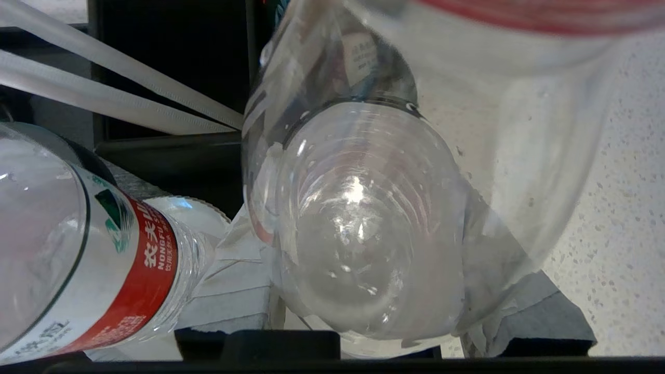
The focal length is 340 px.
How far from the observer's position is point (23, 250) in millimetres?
87

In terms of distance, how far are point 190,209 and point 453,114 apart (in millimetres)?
181

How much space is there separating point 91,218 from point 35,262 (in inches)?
0.65

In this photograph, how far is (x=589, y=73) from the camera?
9.68 inches

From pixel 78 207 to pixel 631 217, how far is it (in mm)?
295

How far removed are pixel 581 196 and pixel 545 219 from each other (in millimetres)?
31

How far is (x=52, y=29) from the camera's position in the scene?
0.482 ft

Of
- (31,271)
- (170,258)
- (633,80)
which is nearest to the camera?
(31,271)

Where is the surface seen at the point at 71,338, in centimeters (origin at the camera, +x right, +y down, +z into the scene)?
(-8.2, 4.8, 10.6)

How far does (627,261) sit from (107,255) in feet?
0.913

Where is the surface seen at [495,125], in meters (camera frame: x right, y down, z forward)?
(0.111, -0.042, 0.227)

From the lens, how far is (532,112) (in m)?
0.228

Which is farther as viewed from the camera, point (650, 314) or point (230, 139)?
point (650, 314)

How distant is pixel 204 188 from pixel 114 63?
3.40 inches

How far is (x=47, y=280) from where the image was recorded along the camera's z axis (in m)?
0.090

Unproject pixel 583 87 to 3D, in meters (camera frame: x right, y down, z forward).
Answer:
(0.184, -0.074, 0.242)

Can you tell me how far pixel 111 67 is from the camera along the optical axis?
16.2cm

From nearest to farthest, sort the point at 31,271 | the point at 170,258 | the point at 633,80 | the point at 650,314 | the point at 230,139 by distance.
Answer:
the point at 31,271 → the point at 170,258 → the point at 230,139 → the point at 650,314 → the point at 633,80

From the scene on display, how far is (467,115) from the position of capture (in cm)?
23.0

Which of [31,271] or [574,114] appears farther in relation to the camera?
[574,114]

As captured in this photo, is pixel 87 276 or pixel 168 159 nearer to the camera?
pixel 87 276

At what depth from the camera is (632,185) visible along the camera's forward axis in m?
0.222

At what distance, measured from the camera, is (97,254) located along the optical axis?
100mm
